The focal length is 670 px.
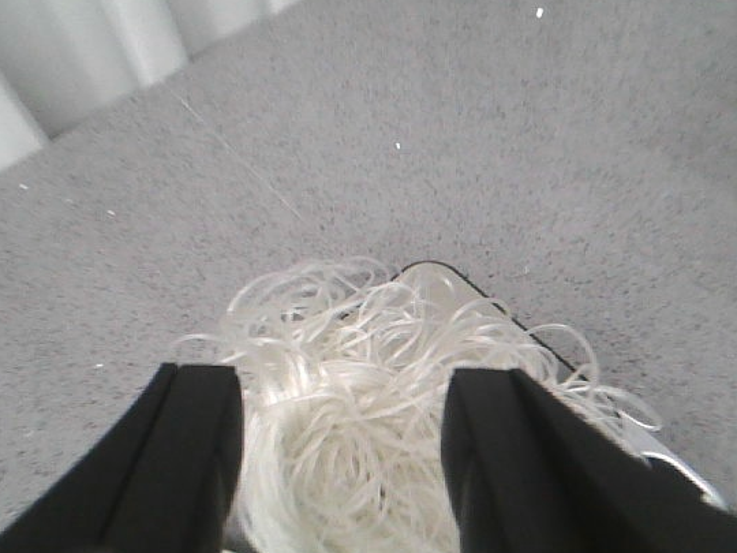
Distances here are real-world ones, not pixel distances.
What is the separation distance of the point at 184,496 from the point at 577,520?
47 mm

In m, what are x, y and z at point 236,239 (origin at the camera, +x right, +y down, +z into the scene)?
(-0.088, -0.025, 0.444)

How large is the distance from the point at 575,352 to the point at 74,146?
390mm

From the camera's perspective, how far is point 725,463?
1.124ft

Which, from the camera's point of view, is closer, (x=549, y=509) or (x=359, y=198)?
(x=549, y=509)

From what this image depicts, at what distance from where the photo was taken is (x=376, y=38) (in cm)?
55.2

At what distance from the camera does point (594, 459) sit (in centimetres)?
8.4

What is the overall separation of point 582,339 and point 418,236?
0.118m

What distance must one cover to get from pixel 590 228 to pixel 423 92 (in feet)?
0.556

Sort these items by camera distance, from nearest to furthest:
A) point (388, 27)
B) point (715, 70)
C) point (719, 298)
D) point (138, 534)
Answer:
point (138, 534) → point (719, 298) → point (715, 70) → point (388, 27)

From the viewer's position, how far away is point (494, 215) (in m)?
0.440

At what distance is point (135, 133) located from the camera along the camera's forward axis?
51.0 centimetres

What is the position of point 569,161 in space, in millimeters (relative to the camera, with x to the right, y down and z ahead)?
(137, -78, 461)

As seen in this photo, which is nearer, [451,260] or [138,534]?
[138,534]

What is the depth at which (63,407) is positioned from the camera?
385 millimetres

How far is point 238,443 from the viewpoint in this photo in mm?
109

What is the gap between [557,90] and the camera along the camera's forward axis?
19.73 inches

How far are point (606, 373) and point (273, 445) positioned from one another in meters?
0.199

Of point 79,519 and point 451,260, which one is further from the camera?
point 451,260

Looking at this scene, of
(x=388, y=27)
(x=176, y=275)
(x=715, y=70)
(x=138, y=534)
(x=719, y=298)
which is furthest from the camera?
(x=388, y=27)

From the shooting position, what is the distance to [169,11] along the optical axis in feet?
1.692

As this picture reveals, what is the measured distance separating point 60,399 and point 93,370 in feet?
0.077

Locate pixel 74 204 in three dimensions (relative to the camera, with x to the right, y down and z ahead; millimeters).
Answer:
(-210, -52, 473)
